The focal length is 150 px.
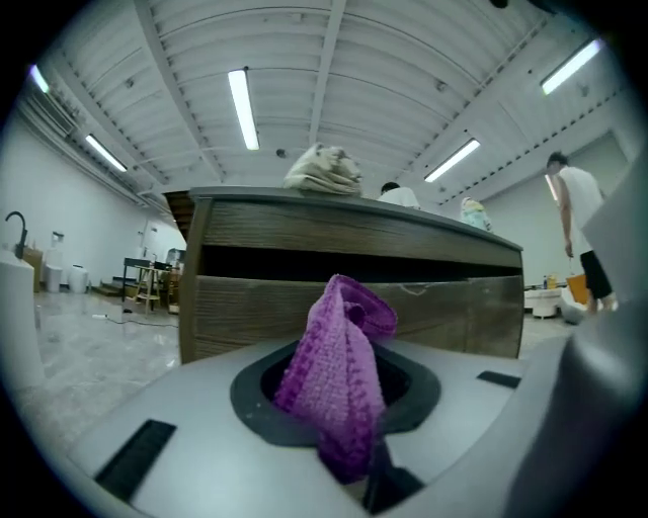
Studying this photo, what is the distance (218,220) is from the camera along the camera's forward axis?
0.450 ft

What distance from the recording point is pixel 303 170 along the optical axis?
0.15 meters

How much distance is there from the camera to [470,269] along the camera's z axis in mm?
213

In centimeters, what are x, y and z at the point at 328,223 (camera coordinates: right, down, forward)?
(0.1, -3.7, 16.1)

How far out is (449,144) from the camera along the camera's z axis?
1.72m

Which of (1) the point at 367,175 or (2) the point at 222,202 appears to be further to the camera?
(1) the point at 367,175

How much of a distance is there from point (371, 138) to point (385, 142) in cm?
25.4

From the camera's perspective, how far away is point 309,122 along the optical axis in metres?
1.79

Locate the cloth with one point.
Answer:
(340, 369)

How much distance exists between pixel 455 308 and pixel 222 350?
30.4 cm

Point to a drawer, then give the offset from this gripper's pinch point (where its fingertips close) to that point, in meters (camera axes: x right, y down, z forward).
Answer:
(254, 305), offset (-0.077, -0.008, 0.022)

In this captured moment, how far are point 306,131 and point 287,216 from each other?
2.60 meters

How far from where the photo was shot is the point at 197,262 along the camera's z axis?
125 mm

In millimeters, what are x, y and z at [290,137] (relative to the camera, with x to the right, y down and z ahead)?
(-599, -1915, 2026)

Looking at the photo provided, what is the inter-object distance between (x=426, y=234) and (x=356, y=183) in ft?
0.39

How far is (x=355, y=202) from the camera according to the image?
0.17 meters

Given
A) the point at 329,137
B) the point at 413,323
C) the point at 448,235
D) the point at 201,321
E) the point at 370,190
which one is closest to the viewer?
the point at 201,321

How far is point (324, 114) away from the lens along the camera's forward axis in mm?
1659

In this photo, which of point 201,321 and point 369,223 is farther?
point 369,223
